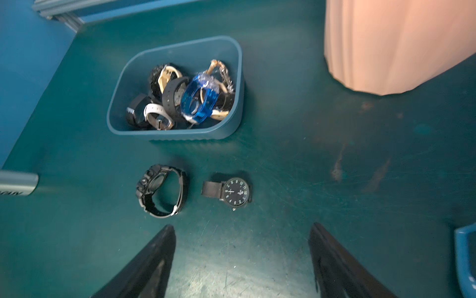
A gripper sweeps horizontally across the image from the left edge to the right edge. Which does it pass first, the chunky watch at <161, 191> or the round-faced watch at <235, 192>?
The chunky watch.
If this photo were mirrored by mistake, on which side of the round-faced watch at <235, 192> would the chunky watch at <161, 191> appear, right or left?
Right.
